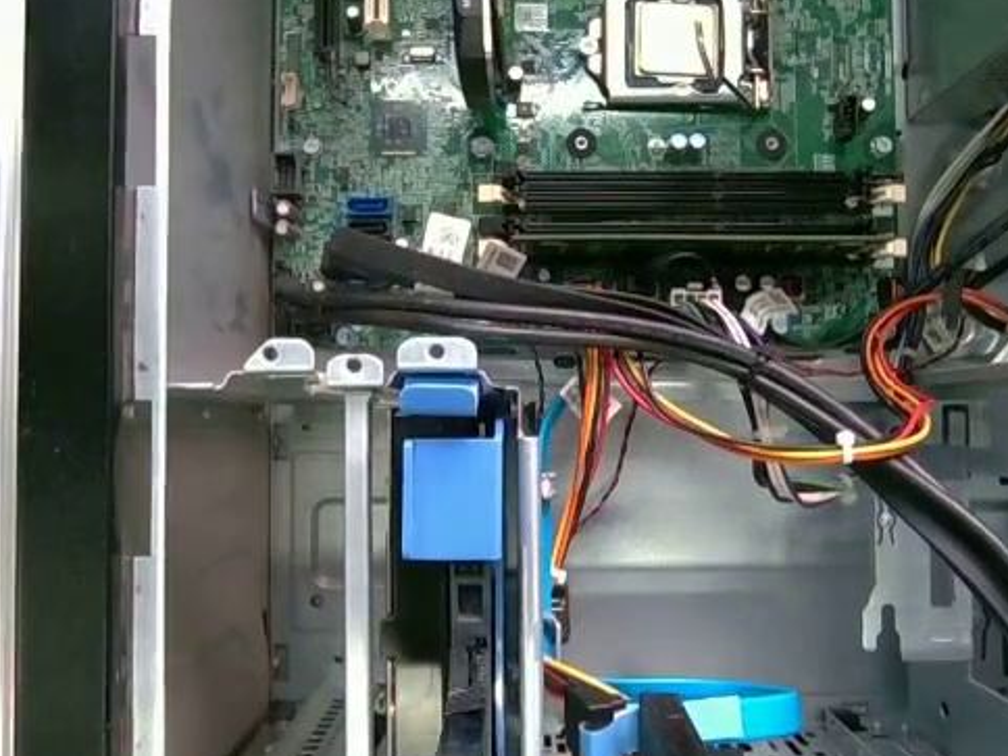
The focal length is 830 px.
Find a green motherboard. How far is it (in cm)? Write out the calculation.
Pixel: (373, 119)
Endpoints: (275, 82), (894, 82)
Span in pixels = 894 - 275 = 619 px
True span: about 24.5 cm
Depth = focal length * true span / span in pixels = 830 * 24.5 / 619 = 32.9 cm
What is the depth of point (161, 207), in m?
0.17
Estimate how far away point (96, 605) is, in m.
0.16
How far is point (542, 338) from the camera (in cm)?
24.9
